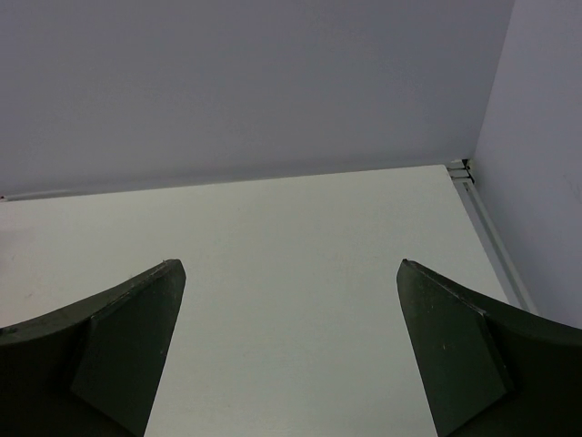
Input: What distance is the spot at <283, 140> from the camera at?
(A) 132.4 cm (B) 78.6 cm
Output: (B)
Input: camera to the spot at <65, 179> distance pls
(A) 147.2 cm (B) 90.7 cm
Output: (B)
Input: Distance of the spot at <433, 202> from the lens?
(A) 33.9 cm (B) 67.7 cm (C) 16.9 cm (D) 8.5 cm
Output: (B)
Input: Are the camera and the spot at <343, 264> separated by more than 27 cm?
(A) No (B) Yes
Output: (B)
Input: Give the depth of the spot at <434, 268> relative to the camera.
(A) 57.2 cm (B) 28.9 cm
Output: (A)
